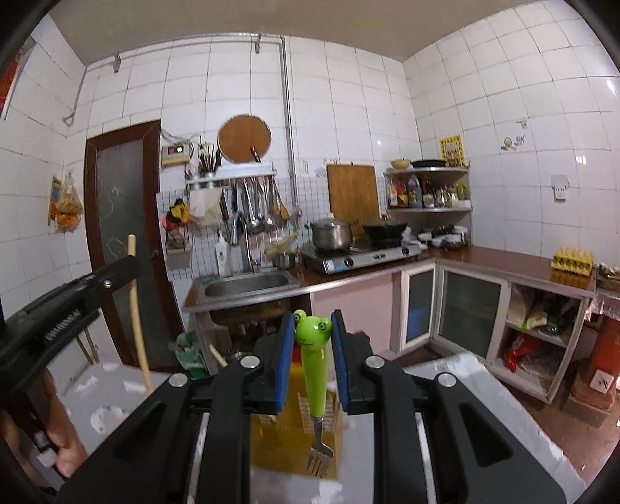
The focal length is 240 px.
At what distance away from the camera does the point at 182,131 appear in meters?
1.29

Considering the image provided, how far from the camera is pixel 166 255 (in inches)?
54.48

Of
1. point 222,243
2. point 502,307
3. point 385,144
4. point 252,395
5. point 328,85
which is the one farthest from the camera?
point 385,144

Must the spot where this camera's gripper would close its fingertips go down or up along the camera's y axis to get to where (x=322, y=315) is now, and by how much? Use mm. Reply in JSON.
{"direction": "down", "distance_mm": 287}

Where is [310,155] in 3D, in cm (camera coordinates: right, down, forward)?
(0.0, -72.7, 164.7)

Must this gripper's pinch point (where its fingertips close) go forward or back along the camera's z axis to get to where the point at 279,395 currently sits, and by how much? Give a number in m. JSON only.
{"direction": "back", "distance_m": 0.062}

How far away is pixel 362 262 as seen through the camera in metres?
1.30

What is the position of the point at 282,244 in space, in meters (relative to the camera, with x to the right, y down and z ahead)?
(-0.192, -0.071, 1.600)

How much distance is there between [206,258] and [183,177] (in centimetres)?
56.5

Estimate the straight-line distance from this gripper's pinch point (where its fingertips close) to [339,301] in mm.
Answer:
1171

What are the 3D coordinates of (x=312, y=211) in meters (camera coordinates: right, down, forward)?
(0.012, -0.309, 1.699)

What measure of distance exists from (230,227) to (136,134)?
100.2 cm

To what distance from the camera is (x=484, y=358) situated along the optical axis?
43.06 inches

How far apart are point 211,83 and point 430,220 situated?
2.18m

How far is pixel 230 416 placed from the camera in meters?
0.05

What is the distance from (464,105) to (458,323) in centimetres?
174.2

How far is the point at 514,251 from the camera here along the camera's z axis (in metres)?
1.30

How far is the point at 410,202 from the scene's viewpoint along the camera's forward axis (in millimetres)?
1822

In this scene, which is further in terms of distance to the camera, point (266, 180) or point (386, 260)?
point (266, 180)

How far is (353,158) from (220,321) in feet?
4.95

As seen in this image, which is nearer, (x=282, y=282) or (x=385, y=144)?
(x=282, y=282)

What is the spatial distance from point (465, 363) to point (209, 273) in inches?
59.11

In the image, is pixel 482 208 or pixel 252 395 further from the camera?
pixel 482 208

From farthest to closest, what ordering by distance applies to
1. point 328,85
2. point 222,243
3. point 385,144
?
point 385,144 → point 328,85 → point 222,243

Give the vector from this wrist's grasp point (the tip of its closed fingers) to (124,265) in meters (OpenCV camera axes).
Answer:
(-0.138, -0.028, 0.007)

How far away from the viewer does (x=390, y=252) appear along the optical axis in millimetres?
1384

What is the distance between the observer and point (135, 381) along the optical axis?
1.382ft
